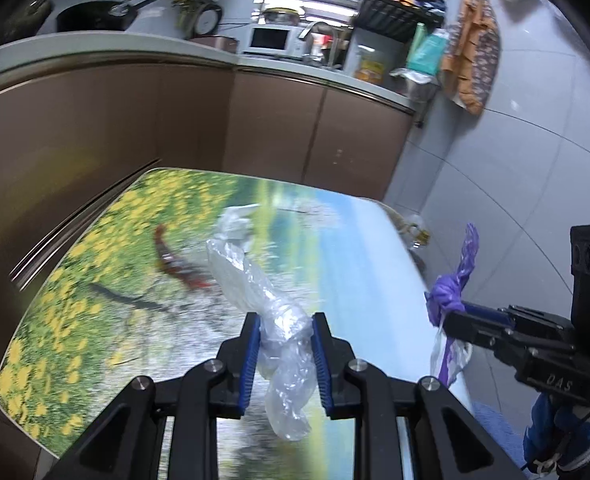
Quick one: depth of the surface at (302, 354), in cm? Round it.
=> The surface at (302, 354) sits about 11 centimetres away.
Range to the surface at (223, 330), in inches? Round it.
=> About 9 inches from the camera.
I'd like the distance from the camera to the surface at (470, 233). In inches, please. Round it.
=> Its depth is about 6 inches.
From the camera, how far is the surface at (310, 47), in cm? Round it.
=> The surface at (310, 47) sits about 125 centimetres away.
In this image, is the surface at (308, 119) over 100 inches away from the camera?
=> No
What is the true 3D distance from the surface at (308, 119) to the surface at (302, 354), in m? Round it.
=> About 1.18 metres.
